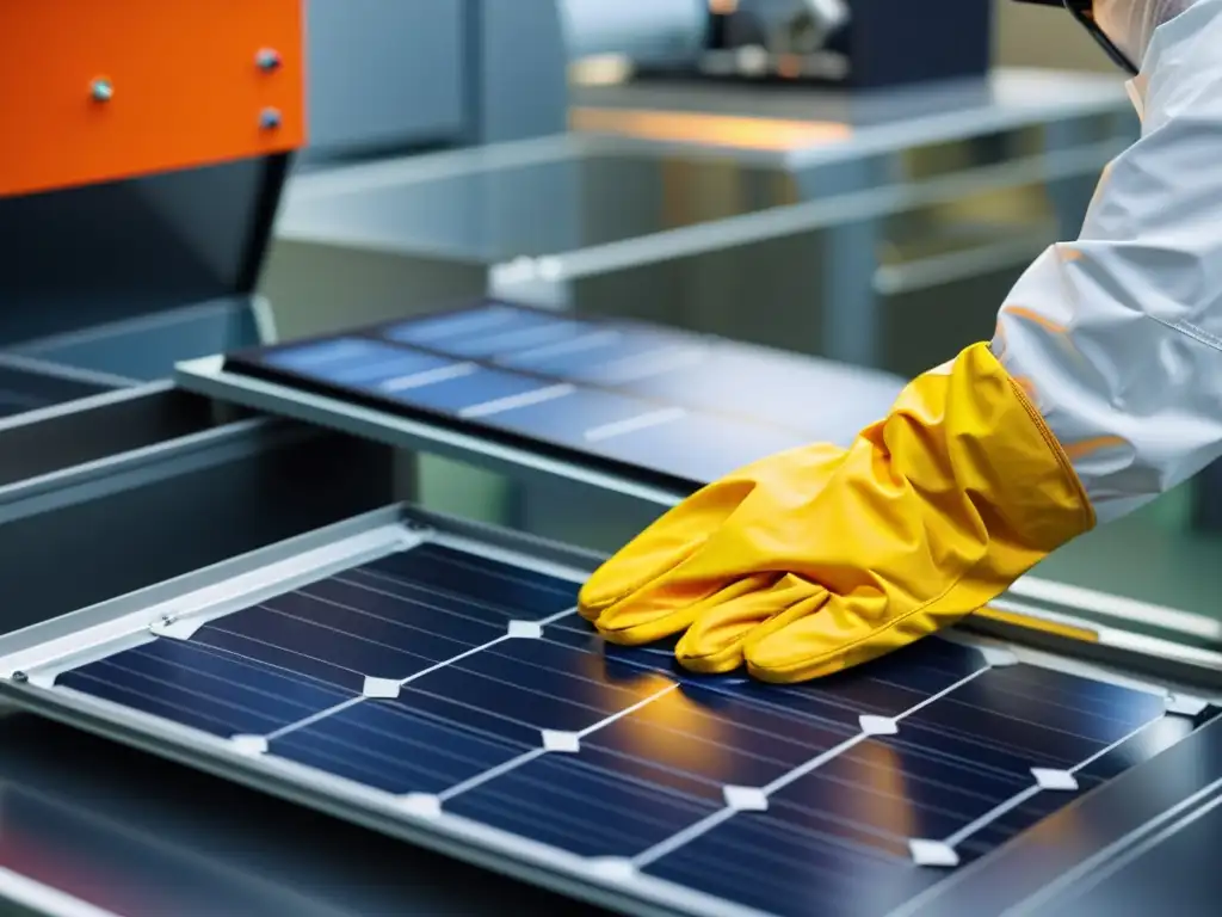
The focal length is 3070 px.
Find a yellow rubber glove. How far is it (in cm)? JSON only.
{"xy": [852, 535], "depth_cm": 167.5}
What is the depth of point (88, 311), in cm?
229.1
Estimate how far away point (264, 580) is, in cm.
178.5
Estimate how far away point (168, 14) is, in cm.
225.0
